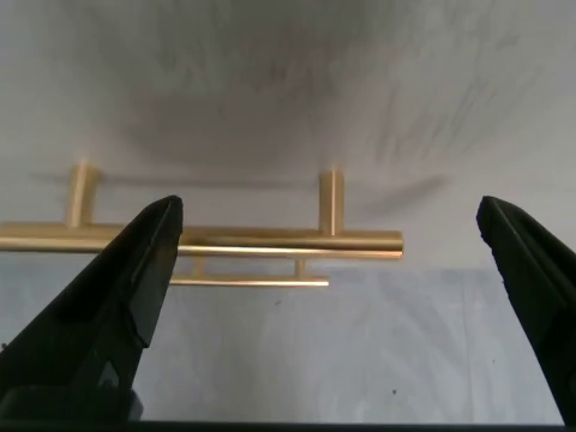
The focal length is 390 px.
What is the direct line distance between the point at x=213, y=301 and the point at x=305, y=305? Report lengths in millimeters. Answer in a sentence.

A string stretched from the point at x=213, y=301 to the point at x=305, y=305 would measure 121 mm.

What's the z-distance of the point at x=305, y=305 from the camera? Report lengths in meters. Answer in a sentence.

The camera sees the point at x=305, y=305 at a depth of 0.513 m.

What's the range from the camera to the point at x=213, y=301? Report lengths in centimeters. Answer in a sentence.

Relative to the camera, the point at x=213, y=301 sits at a depth of 51.5 cm.

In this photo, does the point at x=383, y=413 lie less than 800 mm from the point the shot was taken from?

Yes

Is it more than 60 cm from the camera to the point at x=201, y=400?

No

